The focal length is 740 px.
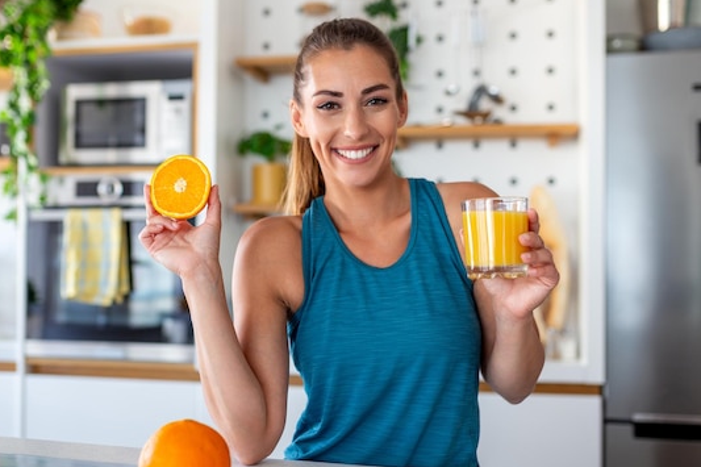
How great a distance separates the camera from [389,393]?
1.24m

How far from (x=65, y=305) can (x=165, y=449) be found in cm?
218

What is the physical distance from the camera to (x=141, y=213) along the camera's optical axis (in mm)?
2796

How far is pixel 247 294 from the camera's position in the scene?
50.7 inches

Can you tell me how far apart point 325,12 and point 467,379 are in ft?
7.16

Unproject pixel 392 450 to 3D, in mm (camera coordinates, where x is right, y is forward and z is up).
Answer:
(70, 1229, -361)

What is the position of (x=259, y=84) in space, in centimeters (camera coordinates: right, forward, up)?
(-39, 320, 64)

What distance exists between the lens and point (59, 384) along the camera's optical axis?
2.82 m

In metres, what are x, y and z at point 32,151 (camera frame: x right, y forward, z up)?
(-1.26, 2.93, 0.32)

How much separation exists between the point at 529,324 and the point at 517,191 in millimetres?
1797

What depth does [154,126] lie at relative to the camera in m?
2.84

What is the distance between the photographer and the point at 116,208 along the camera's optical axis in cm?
283

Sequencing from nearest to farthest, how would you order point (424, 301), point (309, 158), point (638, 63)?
1. point (424, 301)
2. point (309, 158)
3. point (638, 63)

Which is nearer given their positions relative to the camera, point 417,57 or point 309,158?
point 309,158

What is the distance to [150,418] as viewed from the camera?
2740 mm

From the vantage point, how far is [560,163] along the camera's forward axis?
297 centimetres

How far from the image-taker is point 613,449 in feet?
8.27

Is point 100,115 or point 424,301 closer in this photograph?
point 424,301

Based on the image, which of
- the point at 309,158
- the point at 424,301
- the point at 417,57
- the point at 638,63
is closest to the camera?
the point at 424,301

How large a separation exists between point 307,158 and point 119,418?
5.63 ft

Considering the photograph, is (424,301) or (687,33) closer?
(424,301)

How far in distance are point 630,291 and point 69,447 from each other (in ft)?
6.49

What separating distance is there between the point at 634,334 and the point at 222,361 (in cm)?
182
